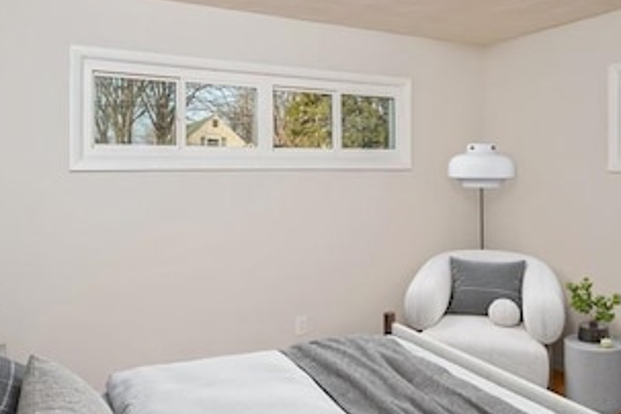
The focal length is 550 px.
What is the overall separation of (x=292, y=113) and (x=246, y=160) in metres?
0.49

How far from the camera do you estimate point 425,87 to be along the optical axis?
4230mm

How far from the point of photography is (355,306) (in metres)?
4.05

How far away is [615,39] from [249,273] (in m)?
2.83

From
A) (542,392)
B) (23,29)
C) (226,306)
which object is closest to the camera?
(542,392)

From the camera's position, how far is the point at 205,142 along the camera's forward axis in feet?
11.9

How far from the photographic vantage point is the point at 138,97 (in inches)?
135

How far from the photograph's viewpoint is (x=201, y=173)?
11.7 ft

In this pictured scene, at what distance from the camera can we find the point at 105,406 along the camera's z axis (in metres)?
1.84

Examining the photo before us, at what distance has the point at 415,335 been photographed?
271cm

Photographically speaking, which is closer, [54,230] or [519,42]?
[54,230]

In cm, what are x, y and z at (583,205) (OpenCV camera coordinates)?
(189, -1, 369)

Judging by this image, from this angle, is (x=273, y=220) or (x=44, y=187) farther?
(x=273, y=220)

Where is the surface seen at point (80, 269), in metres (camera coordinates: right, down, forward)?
(-1.28, 0.34, 3.27)

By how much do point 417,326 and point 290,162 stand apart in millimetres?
1375

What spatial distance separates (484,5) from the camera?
10.7 feet

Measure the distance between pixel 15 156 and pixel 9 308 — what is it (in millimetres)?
809

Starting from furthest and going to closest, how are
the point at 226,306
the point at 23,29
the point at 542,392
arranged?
the point at 226,306
the point at 23,29
the point at 542,392

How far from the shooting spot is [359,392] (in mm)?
2069

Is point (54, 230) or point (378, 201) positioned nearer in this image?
point (54, 230)

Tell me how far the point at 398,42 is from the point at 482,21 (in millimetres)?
686

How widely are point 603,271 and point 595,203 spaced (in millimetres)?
450

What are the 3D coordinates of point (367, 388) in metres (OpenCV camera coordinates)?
(0.22, 0.65, 2.05)
